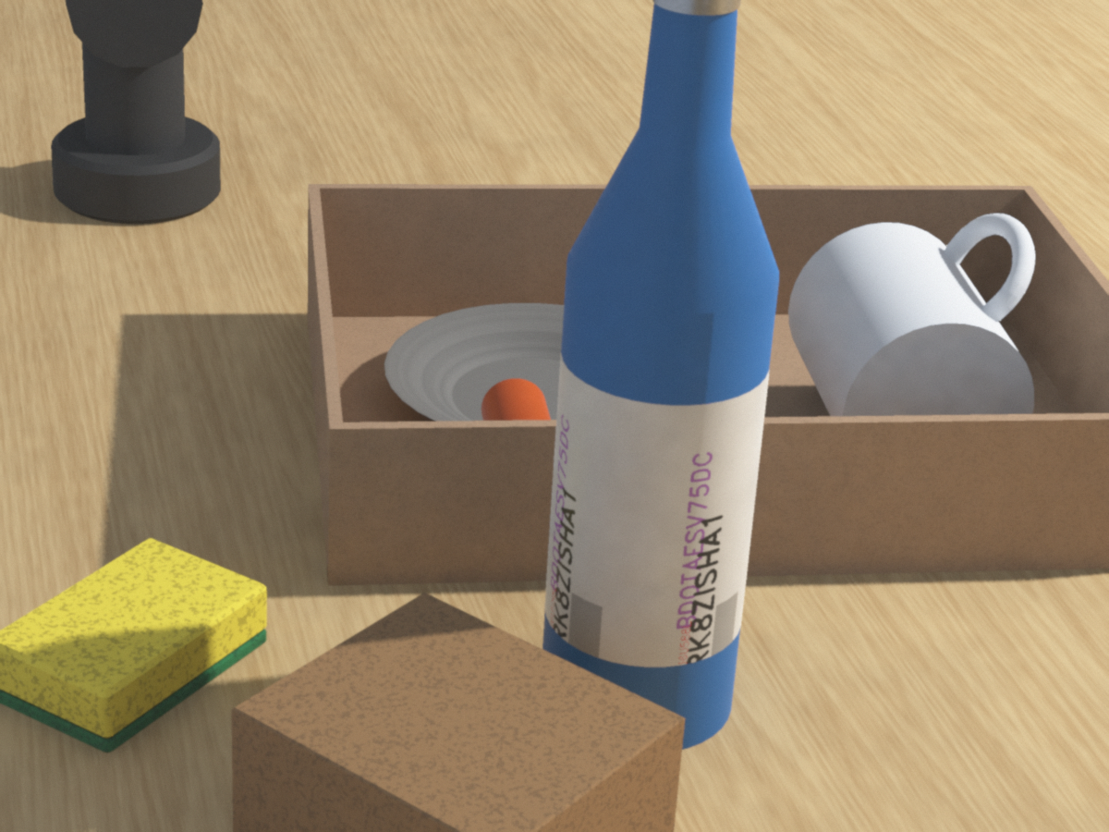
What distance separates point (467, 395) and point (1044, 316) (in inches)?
11.98

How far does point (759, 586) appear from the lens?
979mm

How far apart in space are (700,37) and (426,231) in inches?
16.71

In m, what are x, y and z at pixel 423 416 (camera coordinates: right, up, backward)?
(-0.063, 0.000, -1.092)

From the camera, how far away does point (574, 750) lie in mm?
756

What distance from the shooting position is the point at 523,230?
117.4cm

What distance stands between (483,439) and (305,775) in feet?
0.721

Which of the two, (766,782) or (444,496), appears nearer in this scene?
(766,782)

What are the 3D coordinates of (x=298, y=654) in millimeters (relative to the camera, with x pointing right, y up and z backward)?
(-103, -95, -915)

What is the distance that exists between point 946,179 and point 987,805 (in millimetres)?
635

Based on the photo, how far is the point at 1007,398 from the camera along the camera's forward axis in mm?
1031

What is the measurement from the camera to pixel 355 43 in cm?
157.4

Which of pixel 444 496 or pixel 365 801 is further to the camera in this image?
pixel 444 496

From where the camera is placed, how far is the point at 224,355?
1.144 metres

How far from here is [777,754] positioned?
34.35 inches

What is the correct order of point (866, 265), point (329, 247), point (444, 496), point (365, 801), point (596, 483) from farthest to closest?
1. point (329, 247)
2. point (866, 265)
3. point (444, 496)
4. point (596, 483)
5. point (365, 801)

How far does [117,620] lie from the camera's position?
0.879m
